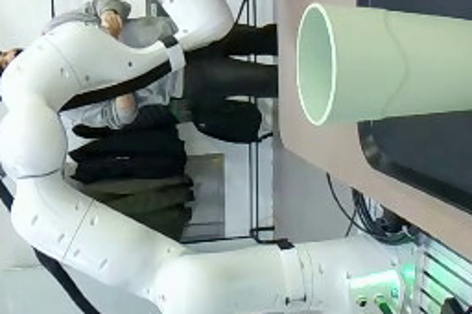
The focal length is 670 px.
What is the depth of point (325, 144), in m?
0.943
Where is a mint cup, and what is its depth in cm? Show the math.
Location: (410, 67)
Endpoints: (412, 13), (412, 117)
Apparent size = 117 − 13 = 104 px
Physical size ≈ 7.4 cm
Distance from the camera = focal length × physical size ÷ apparent size = 670 × 7.4 ÷ 104 = 47.7 cm
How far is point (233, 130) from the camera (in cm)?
426.7
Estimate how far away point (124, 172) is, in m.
4.178
